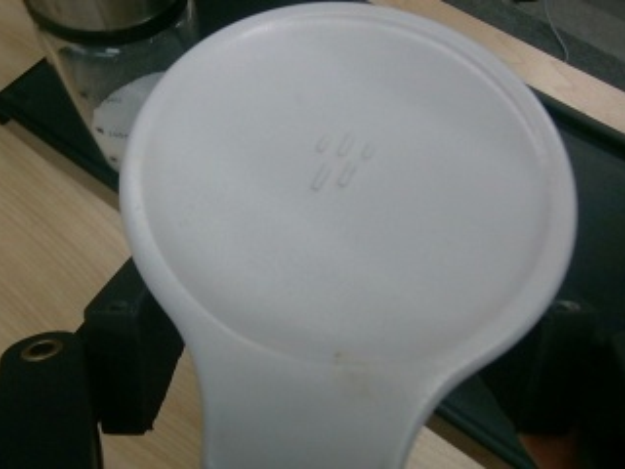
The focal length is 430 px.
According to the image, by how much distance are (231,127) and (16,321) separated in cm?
18.1

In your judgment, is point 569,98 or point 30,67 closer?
point 30,67

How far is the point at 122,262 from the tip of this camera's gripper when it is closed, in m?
0.133

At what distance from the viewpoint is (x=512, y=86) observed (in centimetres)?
7.4

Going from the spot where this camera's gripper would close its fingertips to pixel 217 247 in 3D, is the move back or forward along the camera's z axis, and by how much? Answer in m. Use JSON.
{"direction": "back", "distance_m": 0.049}

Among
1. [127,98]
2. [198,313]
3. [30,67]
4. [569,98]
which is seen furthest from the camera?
[569,98]

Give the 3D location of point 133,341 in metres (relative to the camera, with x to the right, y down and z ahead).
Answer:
(-0.029, 0.017, 0.067)

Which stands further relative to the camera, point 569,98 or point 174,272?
point 569,98

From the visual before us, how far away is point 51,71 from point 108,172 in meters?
0.083

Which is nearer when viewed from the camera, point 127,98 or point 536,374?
point 536,374

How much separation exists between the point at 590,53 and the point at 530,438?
1520 mm

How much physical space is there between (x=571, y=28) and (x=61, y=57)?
5.083ft

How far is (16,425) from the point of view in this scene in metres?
0.050

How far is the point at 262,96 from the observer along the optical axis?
0.236 ft

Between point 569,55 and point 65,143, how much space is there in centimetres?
143.2

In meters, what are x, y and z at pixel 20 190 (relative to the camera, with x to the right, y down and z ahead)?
(-0.155, -0.023, 0.213)

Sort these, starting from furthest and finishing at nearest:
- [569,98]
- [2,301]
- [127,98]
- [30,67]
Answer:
[569,98] > [30,67] > [2,301] > [127,98]

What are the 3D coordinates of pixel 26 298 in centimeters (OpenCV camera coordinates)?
(-13.6, 3.0, 19.2)

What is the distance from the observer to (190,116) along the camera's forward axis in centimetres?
7.0

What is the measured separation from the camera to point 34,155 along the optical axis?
0.222 m

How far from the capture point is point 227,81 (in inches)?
2.85

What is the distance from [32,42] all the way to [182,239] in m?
0.274

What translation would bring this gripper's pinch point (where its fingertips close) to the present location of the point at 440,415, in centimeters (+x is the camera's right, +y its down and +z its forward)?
(5.3, 7.1, 7.2)

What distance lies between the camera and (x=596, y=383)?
7.0 centimetres

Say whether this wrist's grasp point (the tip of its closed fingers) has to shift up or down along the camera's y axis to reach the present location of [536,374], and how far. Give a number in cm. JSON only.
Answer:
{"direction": "down", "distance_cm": 1.7}

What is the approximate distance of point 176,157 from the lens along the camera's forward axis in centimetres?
6.8

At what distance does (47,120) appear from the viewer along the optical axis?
0.217m
